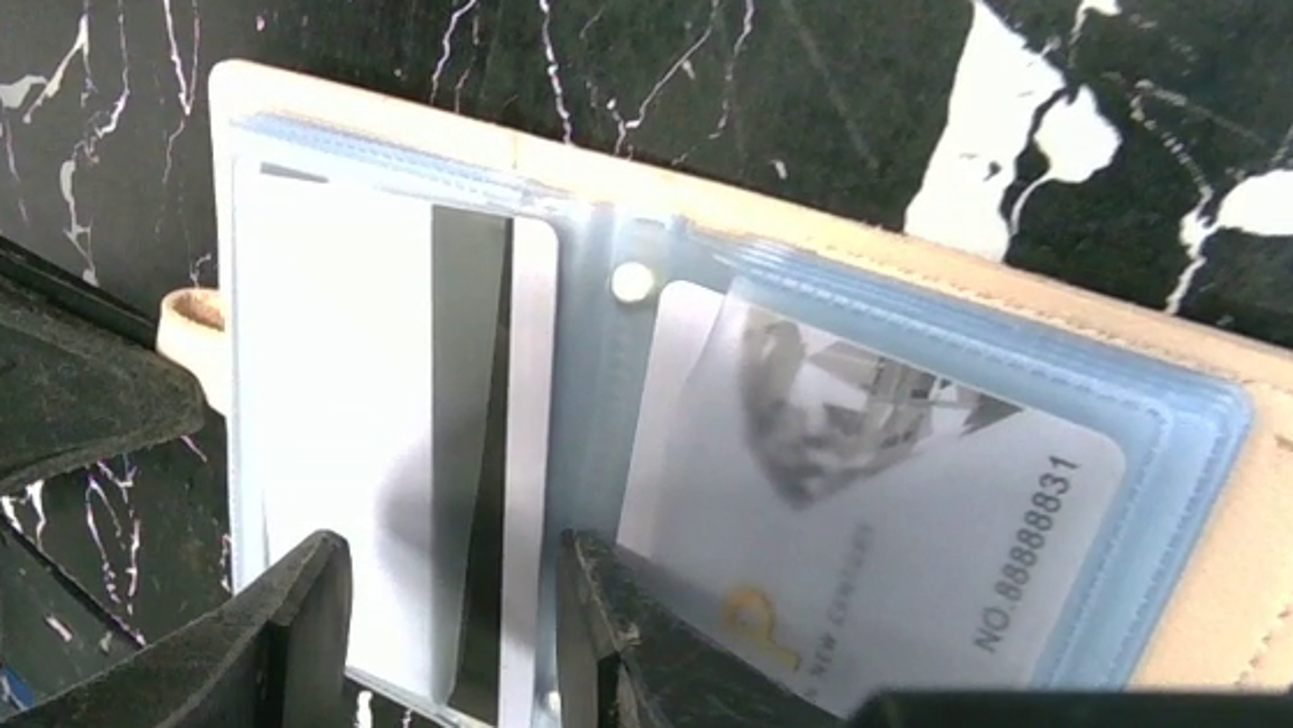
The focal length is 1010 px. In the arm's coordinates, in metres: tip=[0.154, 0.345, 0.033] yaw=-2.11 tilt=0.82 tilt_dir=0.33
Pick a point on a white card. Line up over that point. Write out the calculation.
White card: pixel (870, 504)
Spot straight below the gripper: (477, 536)
Error right in the image ≈ 0.057 m
Error up in the image ≈ 0.021 m
Image right, in the arm's axes = (cos(yaw), sin(yaw)) = (cos(-2.11), sin(-2.11)) = (-0.513, -0.858)
Image up, in the arm's axes = (-sin(yaw), cos(yaw)) = (0.858, -0.513)
Move = error right · image right + error up · image up = 0.057 · (-0.513, -0.858) + 0.021 · (0.858, -0.513) = (-0.011, -0.060) m
Target = tip + move = (0.154, 0.345) + (-0.011, -0.060) = (0.143, 0.285) m
Length of the move = √((-0.011)² + (-0.060)²) = 0.061 m
Lined up already (within 0.02 m)? 0.061 ≥ 0.02, so no
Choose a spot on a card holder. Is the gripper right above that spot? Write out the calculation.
Card holder: pixel (1252, 457)
Spot straight below the gripper: (477, 536)
Error right in the image ≈ 0.091 m
Error up in the image ≈ 0.035 m
Image right, in the arm's axes = (cos(yaw), sin(yaw)) = (cos(-2.11), sin(-2.11)) = (-0.513, -0.858)
Image up, in the arm's axes = (-sin(yaw), cos(yaw)) = (0.858, -0.513)
Move = error right · image right + error up · image up = 0.091 · (-0.513, -0.858) + 0.035 · (0.858, -0.513) = (-0.017, -0.096) m
Target = tip + move = (0.154, 0.345) + (-0.017, -0.096) = (0.137, 0.249) m
Length of the move = √((-0.017)² + (-0.096)²) = 0.097 m
Lined up (within 0.02 m)? 0.097 ≥ 0.02, so no
